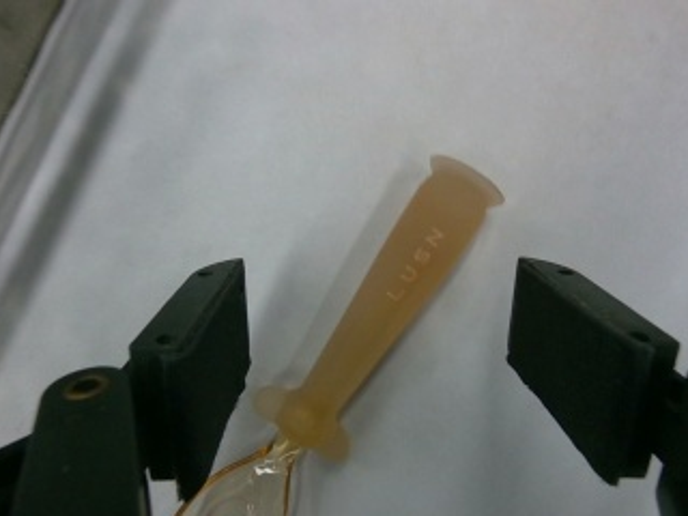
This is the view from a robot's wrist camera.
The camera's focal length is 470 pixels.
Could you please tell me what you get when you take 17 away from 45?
The answer is 28.
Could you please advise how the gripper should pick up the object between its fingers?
Please close the fingers gently across the middle of the tan handle, lined up with its slant, and avoid squeezing the clear end.
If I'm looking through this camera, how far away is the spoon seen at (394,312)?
The camera is 119 millimetres from the spoon seen at (394,312).
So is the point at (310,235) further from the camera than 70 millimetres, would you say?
yes
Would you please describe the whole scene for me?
A utensil that looks like a spoon, with a tan, slightly translucent handle and a clear, amber-edged end, lies on a plain white surface. Raised or printed letters can be seen along the handle, and the clear end runs out of the bottom of the picture. Two dark gripper fingers reach in from the left and right sides.
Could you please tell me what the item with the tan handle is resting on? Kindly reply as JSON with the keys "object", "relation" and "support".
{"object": "item with the tan handle", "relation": "on", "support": "white sheet-like surface"}
